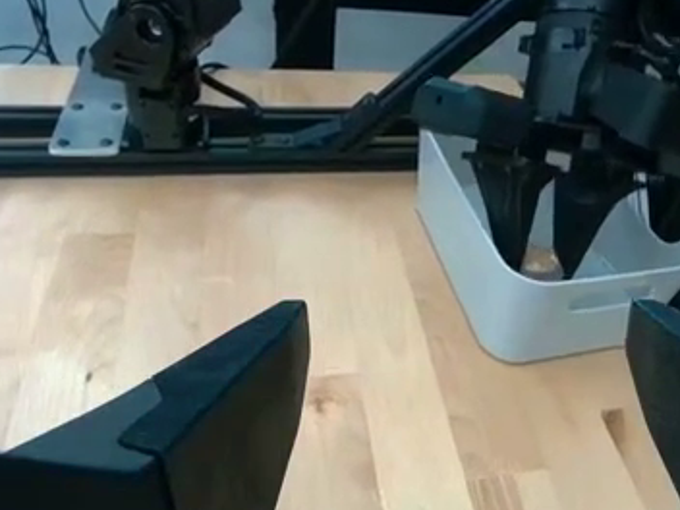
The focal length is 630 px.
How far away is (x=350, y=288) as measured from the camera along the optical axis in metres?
0.432

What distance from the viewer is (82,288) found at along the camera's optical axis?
1.379 feet

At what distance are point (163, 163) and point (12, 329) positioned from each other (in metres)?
0.171

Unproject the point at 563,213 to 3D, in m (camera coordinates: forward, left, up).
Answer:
(0.393, -0.145, 0.027)

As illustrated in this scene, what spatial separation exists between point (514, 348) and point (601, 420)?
0.215 ft

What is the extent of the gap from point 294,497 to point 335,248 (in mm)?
188

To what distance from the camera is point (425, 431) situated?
1.158 feet

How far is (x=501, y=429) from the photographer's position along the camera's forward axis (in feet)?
1.167

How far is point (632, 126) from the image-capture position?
0.309m

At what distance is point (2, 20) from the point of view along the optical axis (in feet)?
7.879

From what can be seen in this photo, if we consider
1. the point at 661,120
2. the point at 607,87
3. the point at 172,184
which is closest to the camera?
the point at 661,120

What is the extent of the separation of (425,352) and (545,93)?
17.3 centimetres

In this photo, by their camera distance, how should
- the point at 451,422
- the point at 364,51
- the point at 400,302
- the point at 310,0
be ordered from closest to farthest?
the point at 451,422 < the point at 400,302 < the point at 310,0 < the point at 364,51

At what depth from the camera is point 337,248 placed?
46.2 cm

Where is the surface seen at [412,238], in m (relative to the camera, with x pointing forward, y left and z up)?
(0.474, -0.056, 0.013)

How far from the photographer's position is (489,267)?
1.175 feet

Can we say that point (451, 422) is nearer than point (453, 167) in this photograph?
Yes

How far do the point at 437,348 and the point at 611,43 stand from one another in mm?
209

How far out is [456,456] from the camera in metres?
0.343

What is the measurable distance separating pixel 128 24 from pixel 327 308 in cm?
22.8

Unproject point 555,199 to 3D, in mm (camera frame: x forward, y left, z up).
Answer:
(398, -142, 36)

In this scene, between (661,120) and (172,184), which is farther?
(172,184)

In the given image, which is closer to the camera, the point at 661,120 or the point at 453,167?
the point at 661,120
